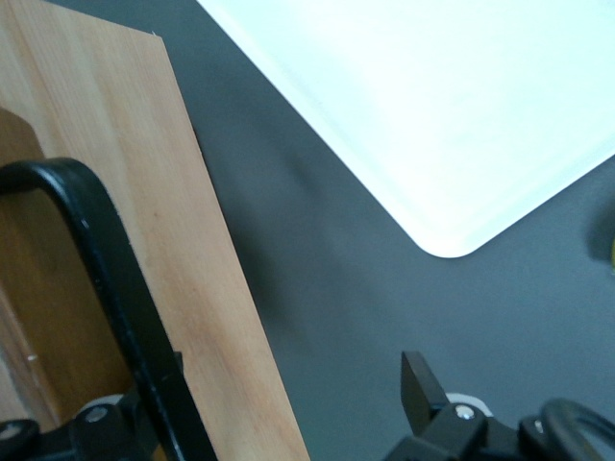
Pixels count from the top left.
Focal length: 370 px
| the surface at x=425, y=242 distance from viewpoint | 33.7 centimetres |
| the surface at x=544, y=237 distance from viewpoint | 30.6 centimetres |
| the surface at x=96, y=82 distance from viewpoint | 16.1 centimetres |
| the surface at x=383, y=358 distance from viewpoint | 39.3 centimetres |
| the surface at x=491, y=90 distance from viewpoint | 28.9 centimetres |
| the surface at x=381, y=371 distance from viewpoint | 39.8 centimetres |
